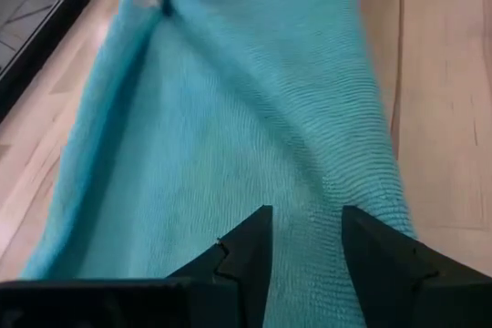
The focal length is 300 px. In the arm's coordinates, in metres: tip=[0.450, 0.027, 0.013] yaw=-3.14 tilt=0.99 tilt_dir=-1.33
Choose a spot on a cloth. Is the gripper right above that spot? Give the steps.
Cloth: at (305, 227)
Spot straight below the gripper: (311, 221)
Offset right in the picture ≈ -0.002 m
Offset up in the picture ≈ -0.002 m
Picture right, in the arm's axes = (cos(yaw), sin(yaw)) = (cos(-3.14), sin(-3.14)) = (-1.000, -0.002)
Picture up, in the arm's axes = (-sin(yaw), cos(yaw)) = (0.002, -1.000)
Move = offset right · picture right + offset up · picture up = -0.002 · (-1.000, -0.002) + (-0.002) · (0.002, -1.000) = (0.002, 0.002) m
Target = tip + move = (0.450, 0.027) + (0.002, 0.002) = (0.452, 0.029) m
Distance to move = √(0.002² + 0.002²) = 0.003 m
Lined up (within 0.02 m)? 0.003 < 0.02, so yes
